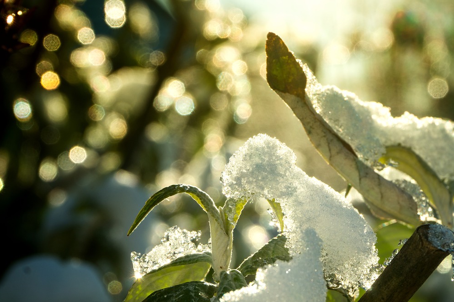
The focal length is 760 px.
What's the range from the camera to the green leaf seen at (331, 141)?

7 inches.

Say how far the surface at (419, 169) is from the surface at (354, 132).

1 inch.

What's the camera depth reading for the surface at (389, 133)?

8 inches.

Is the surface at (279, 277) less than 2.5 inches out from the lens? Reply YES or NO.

NO.

